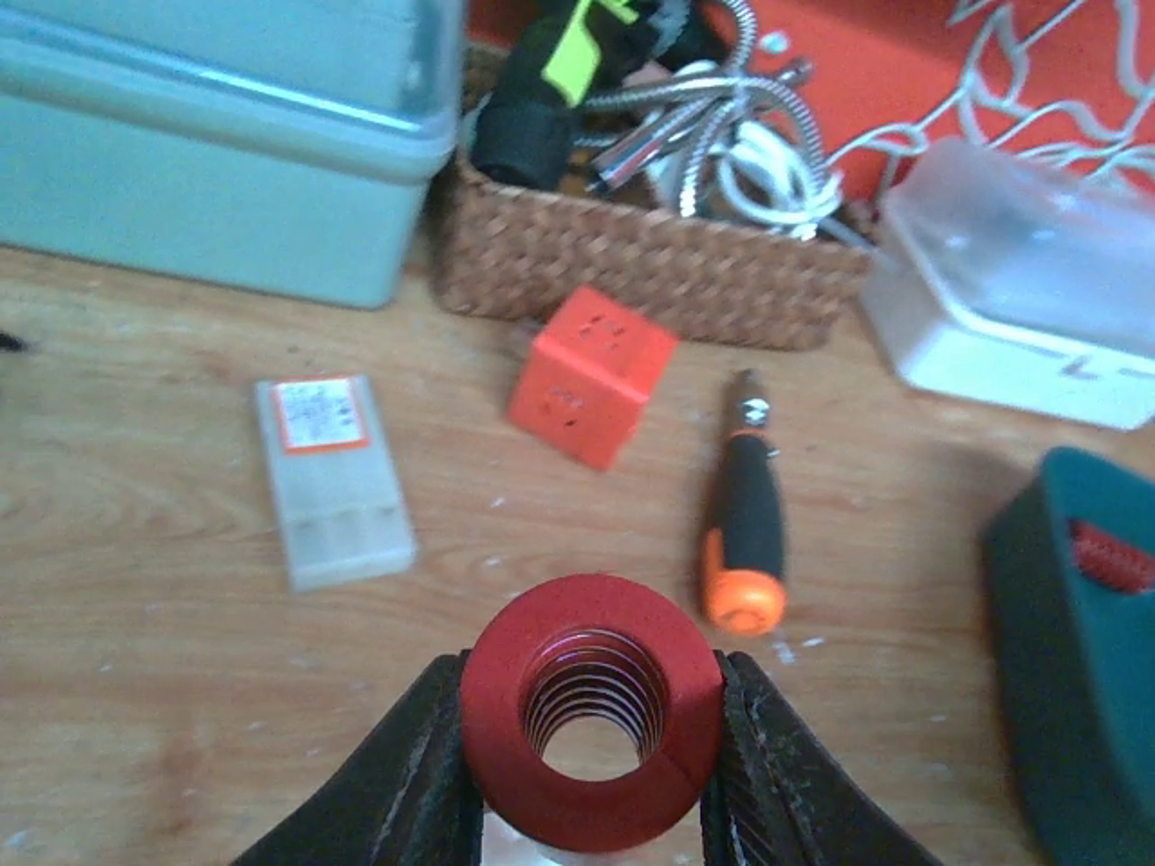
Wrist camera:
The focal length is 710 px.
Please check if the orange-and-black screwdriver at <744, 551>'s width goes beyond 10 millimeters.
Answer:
yes
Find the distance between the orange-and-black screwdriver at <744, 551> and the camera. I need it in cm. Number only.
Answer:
31
